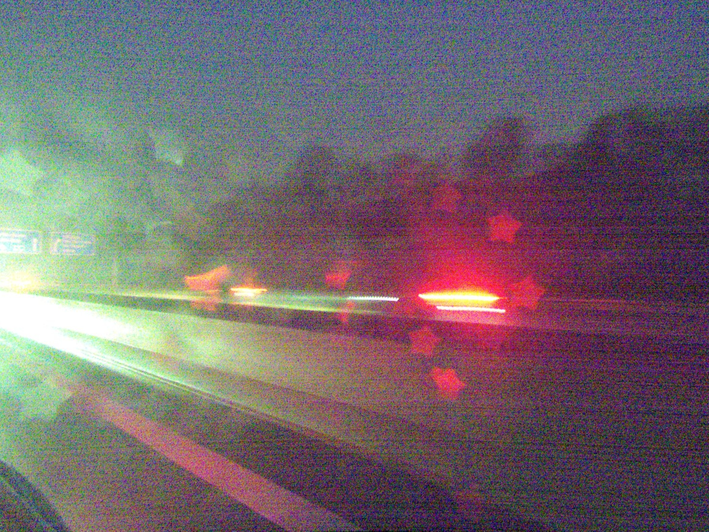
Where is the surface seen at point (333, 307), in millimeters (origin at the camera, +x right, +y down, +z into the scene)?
(-329, 639, 7142)

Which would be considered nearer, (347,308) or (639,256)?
(347,308)

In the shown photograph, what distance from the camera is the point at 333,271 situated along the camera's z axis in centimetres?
3943

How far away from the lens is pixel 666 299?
22.4 m

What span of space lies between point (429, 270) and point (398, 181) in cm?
2132

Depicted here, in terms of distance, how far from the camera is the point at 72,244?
7161 cm

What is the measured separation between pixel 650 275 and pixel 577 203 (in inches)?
535

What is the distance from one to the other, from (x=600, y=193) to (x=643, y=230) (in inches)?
597

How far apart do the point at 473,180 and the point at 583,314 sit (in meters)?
24.2

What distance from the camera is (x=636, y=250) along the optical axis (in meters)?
23.4

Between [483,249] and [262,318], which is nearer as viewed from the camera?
[262,318]

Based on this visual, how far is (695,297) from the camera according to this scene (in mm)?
21564

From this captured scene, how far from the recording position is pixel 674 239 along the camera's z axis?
2206cm

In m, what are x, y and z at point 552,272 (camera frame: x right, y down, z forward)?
(12.01, 0.37, 26.32)

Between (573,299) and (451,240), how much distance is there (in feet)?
31.1

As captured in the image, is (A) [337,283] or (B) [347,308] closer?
(B) [347,308]

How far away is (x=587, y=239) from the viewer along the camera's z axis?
25113mm

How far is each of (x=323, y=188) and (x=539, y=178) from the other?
1314 inches

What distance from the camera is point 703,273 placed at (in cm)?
2130

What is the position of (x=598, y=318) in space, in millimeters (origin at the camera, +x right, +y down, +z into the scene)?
(12848, 2665, 22750)

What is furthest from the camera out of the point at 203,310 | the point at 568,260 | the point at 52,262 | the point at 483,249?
the point at 52,262

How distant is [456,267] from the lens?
30743mm

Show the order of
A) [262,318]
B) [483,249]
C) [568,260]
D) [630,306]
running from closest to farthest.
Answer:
[262,318] → [630,306] → [568,260] → [483,249]
